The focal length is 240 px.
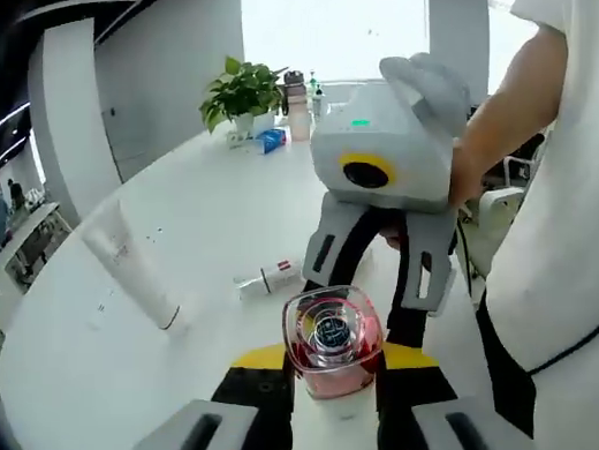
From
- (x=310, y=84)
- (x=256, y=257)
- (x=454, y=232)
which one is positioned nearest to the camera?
(x=454, y=232)

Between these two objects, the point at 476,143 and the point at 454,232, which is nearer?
the point at 454,232

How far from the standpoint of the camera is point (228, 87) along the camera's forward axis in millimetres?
810

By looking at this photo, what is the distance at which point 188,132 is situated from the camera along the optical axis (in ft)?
8.109

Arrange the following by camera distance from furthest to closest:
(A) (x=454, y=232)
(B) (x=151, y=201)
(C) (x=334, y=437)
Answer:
(B) (x=151, y=201), (C) (x=334, y=437), (A) (x=454, y=232)

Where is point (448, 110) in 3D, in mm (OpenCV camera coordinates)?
(67, -55, 88)

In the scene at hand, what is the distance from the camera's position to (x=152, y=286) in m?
0.230

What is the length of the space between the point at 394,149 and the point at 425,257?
0.069 metres

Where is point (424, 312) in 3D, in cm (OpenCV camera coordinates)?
(7.0, 4.9, 11.8)

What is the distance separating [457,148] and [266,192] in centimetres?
44.0

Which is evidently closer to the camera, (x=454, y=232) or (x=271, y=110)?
(x=454, y=232)

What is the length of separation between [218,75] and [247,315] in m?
2.558

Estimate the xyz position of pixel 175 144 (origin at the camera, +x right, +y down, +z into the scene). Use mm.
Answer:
(-1525, -965, 2578)

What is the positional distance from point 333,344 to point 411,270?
2.58 inches

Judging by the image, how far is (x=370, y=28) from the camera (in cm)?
160.4

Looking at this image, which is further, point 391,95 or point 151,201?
point 151,201

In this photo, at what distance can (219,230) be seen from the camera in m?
0.455

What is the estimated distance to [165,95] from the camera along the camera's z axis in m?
2.226

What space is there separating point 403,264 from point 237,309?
0.234 meters

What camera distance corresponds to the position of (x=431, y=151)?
9.3cm

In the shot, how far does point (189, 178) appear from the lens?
28.72 inches

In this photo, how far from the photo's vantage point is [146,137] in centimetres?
254.7

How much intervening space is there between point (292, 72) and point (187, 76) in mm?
2117
